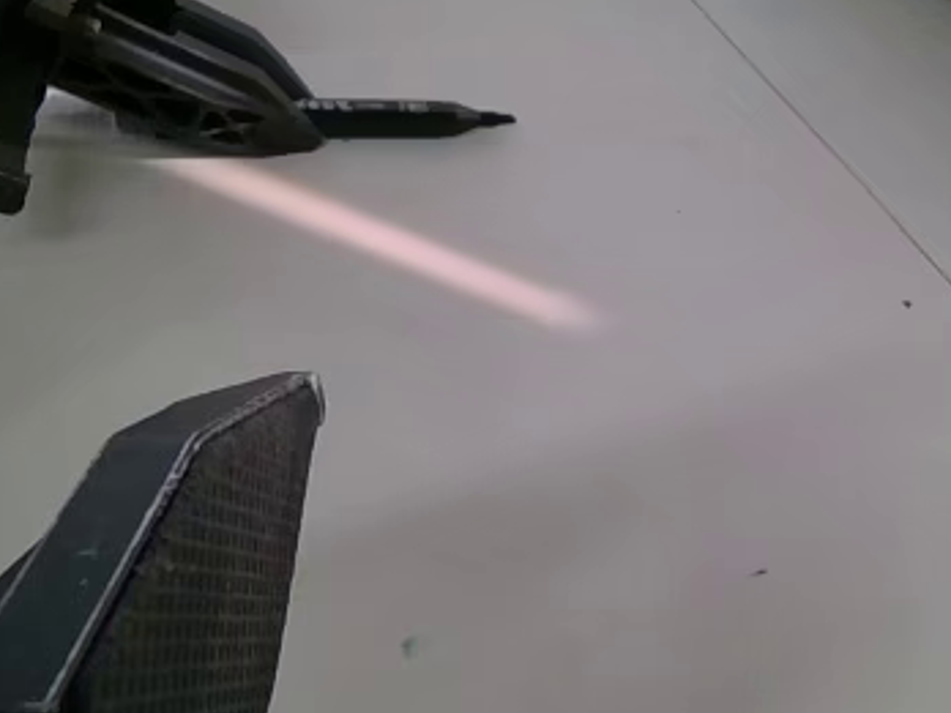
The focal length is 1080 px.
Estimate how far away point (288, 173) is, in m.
0.313
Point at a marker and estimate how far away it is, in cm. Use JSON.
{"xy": [345, 118], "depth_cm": 32.4}
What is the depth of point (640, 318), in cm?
30.4
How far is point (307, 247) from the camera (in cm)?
29.6
